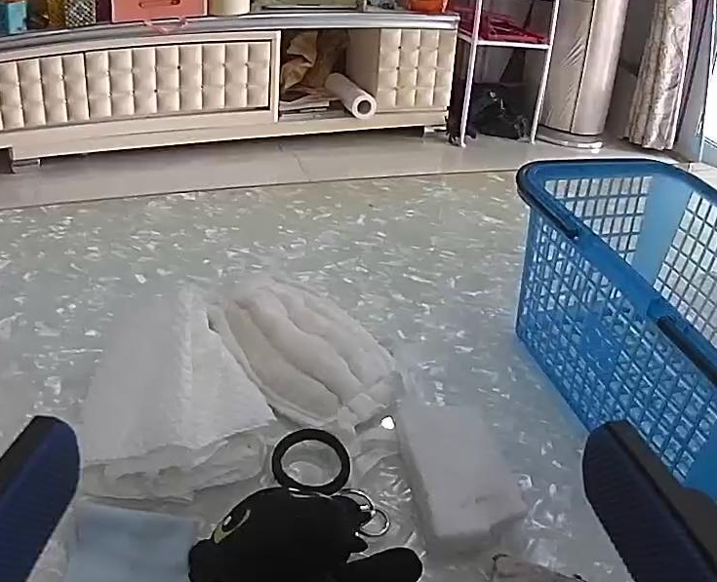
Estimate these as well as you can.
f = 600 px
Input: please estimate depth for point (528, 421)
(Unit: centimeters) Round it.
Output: ~38 centimeters.
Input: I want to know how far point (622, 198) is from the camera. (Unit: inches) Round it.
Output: ~17 inches.
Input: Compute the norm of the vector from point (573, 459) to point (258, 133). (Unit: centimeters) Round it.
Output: ~156 centimeters.
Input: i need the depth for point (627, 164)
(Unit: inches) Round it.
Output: ~17 inches.
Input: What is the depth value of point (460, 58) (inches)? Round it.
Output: ~71 inches.
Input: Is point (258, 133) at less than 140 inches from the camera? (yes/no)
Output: Yes.
